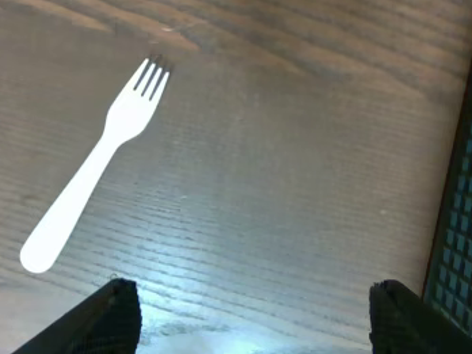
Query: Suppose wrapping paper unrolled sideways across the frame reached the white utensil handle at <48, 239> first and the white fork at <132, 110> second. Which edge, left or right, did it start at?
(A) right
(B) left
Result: (B)
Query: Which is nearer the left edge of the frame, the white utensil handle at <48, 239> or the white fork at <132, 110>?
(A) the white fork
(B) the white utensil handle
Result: (B)
